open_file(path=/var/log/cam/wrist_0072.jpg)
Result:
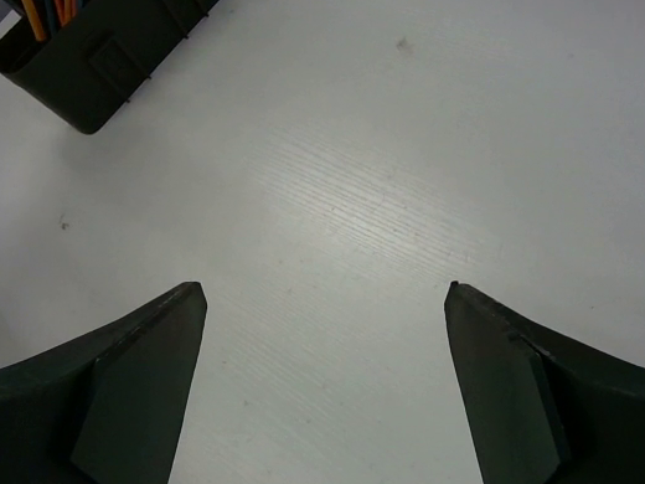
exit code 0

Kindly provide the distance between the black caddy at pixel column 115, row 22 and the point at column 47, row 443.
about 453 mm
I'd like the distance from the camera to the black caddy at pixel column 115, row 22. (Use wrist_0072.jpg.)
about 432 mm
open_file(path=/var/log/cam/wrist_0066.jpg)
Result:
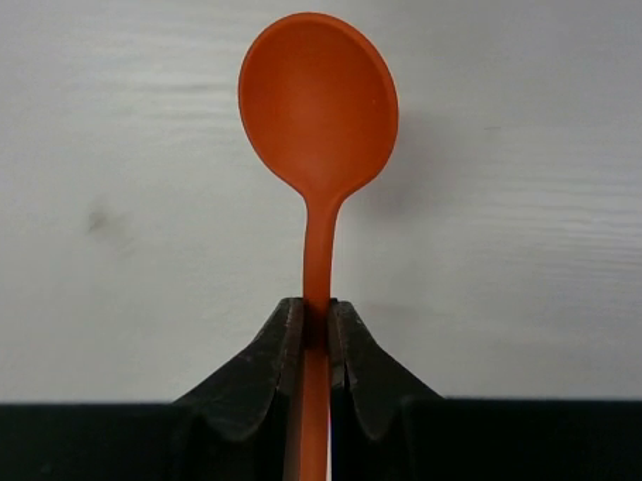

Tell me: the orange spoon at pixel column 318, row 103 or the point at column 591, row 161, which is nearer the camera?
the orange spoon at pixel column 318, row 103
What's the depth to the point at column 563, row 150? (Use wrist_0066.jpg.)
about 176 mm
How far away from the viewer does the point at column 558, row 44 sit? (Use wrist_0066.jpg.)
about 173 mm
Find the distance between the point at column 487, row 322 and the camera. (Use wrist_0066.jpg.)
about 184 mm
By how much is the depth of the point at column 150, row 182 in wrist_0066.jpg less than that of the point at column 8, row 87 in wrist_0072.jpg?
342 mm
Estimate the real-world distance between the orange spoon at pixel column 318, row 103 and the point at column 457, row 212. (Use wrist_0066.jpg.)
about 69 mm
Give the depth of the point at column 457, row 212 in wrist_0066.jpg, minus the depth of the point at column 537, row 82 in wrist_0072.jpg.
-213 mm
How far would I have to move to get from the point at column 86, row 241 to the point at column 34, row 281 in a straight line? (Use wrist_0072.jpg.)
about 58 mm
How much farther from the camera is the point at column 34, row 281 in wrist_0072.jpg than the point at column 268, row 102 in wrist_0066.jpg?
299 mm
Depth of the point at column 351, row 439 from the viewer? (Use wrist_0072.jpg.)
about 334 mm
